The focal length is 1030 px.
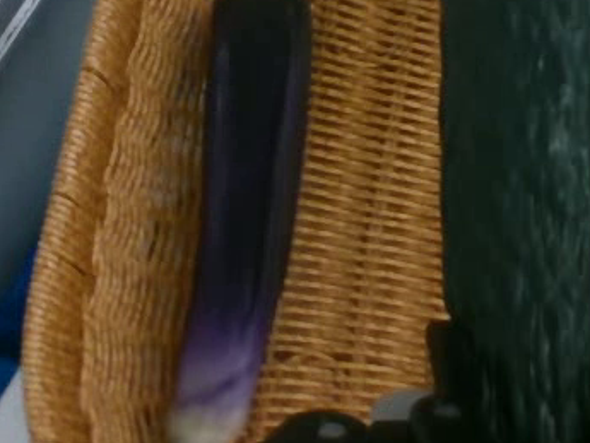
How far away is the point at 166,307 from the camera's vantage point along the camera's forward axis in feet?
1.304

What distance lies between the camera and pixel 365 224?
0.410m

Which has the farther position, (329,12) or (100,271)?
(329,12)

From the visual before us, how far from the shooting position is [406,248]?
1.330 feet

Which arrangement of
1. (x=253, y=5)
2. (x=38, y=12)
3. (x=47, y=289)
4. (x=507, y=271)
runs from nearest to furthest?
(x=507, y=271), (x=47, y=289), (x=253, y=5), (x=38, y=12)

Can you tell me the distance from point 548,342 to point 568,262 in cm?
1.2

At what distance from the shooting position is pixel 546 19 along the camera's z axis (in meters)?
0.148

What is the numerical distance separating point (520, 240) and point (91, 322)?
0.794 feet

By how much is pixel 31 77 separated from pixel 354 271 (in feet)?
1.023

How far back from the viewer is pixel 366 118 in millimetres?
421

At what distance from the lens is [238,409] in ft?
1.251

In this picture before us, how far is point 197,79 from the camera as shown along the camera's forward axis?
0.414m

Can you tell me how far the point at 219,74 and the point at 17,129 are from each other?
295mm

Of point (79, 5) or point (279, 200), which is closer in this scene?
point (279, 200)

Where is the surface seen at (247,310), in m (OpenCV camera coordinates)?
(-0.017, 0.032, 0.379)

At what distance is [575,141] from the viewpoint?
150 millimetres

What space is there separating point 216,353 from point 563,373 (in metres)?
0.235

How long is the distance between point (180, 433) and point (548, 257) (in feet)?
0.824

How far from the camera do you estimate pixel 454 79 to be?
15.7 cm

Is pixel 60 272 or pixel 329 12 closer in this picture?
pixel 60 272

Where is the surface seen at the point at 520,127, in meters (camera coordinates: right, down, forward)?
(0.033, -0.014, 0.150)

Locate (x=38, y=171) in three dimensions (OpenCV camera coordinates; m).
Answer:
(-0.166, -0.033, 0.689)

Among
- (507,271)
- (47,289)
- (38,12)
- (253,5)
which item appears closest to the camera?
(507,271)
